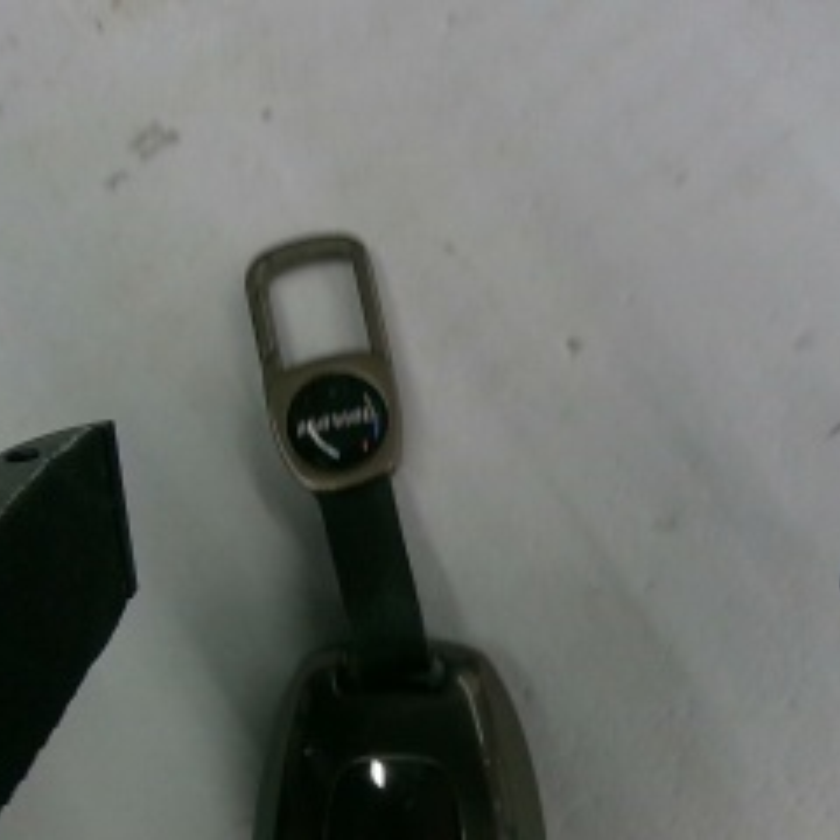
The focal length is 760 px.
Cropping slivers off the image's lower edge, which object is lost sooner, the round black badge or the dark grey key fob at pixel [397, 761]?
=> The dark grey key fob
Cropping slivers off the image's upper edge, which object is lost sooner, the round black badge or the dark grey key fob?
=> The round black badge
